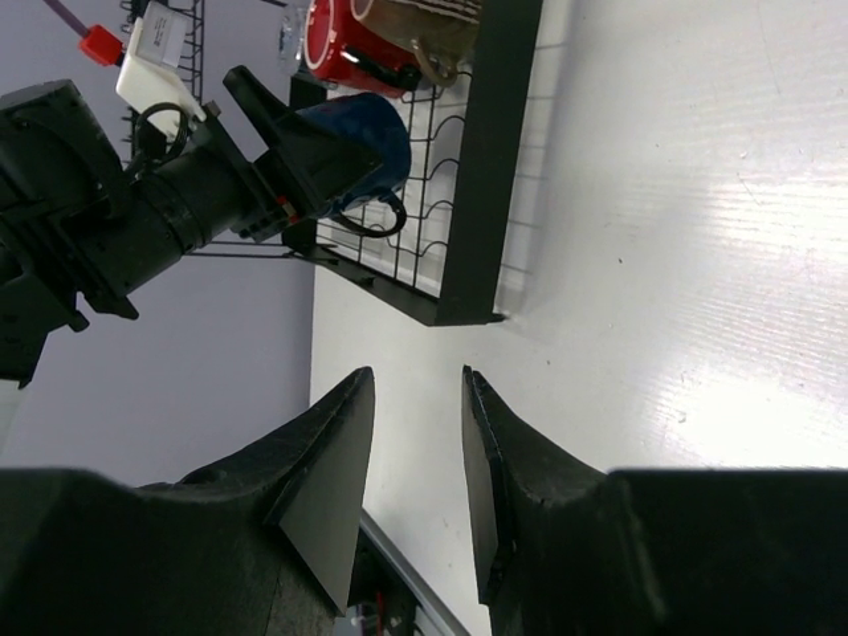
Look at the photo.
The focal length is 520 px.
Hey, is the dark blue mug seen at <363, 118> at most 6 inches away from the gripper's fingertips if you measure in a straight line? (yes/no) no
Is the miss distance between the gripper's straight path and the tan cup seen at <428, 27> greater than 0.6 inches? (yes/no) yes
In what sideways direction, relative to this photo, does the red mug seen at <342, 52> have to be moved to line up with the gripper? right
